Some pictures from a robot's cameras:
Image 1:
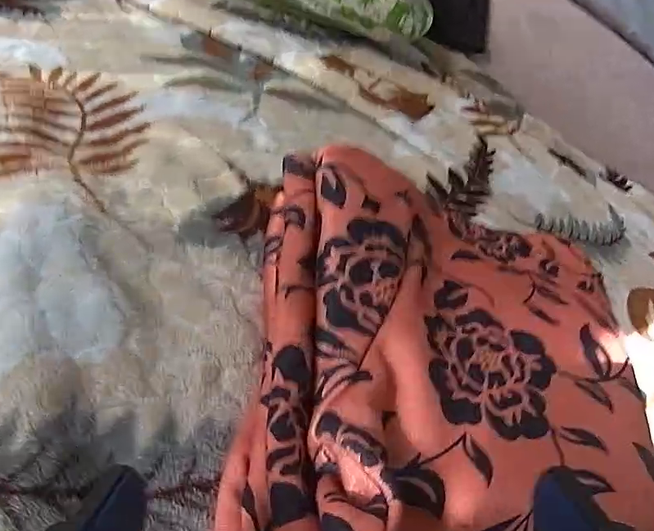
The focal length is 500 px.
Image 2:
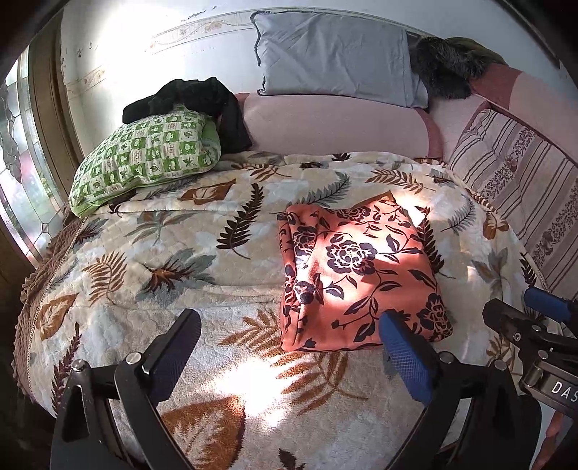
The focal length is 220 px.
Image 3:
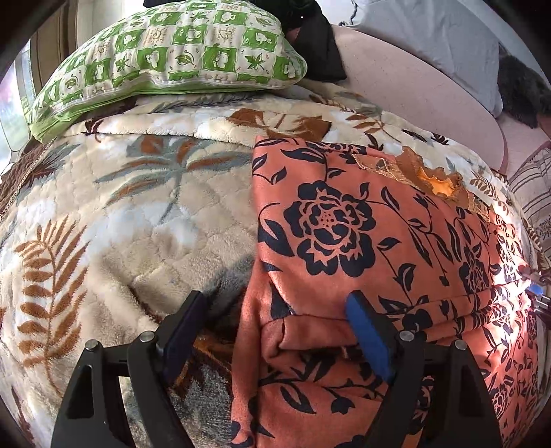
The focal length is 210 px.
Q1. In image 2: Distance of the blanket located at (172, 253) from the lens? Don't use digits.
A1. Fifteen inches

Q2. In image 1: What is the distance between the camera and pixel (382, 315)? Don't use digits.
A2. Eight inches

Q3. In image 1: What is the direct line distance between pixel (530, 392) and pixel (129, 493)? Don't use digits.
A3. Seven inches

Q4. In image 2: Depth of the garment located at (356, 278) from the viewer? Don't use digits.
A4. Eleven inches

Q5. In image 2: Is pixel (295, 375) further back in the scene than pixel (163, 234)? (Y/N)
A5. N

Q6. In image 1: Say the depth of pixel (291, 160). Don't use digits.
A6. Ten inches

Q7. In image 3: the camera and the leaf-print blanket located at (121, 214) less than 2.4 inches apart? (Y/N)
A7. N

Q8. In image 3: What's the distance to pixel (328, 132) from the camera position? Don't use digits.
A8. Nine inches

